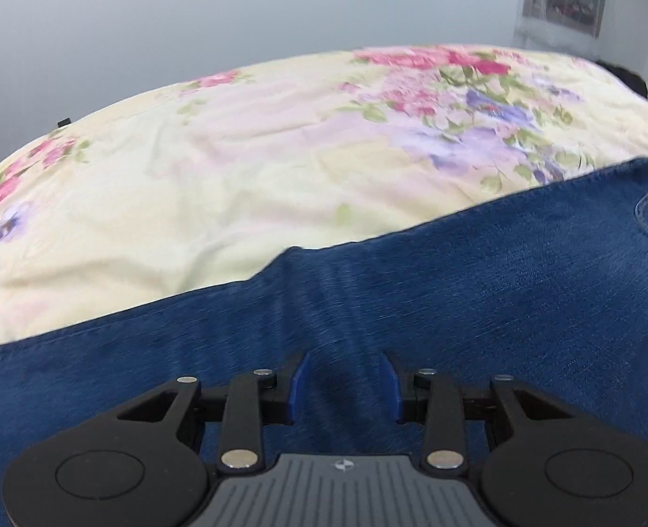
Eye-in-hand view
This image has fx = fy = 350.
Question: How far from the camera would you say the pants near x=435, y=299 is? Reply in plain English.
Answer: It's roughly 21.2 cm from the lens.

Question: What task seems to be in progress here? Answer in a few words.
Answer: Probably handling or folding clothing.

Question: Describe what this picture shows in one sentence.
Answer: A black and grey gripper with blue-tipped fingers is in front of a dark blue denim item lying on a cream fabric printed with pink and purple flowers.

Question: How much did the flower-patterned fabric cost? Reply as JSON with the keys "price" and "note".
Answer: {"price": null, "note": "The photo doesn't show what the fabric cost."}

Question: How distant is the pants near x=435, y=299 from the spot at x=502, y=14? Reply in plain English.
Answer: That's roughly 208.6 cm.

